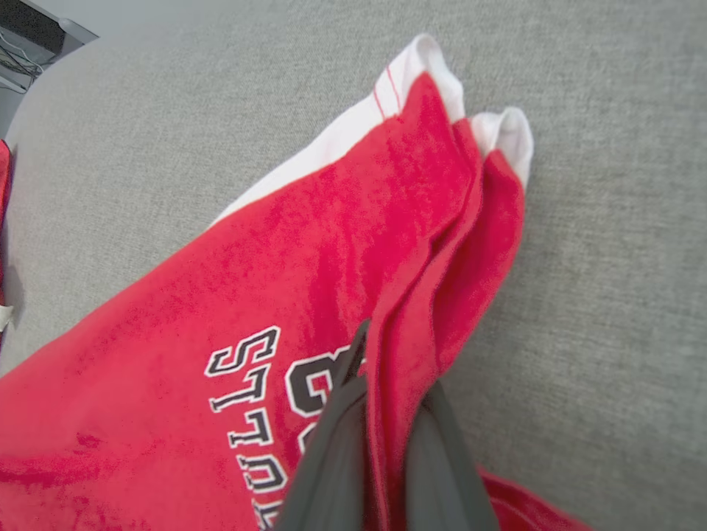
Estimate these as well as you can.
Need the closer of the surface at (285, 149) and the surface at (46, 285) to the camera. The surface at (285, 149)
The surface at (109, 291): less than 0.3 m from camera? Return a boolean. True
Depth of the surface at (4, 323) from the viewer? 0.26 m
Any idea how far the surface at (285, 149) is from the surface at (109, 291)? 0.13 m
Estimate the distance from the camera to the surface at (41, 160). 0.31 m
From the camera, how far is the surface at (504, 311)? 0.11 m
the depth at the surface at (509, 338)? 0.11 m
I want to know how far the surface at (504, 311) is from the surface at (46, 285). 0.28 m
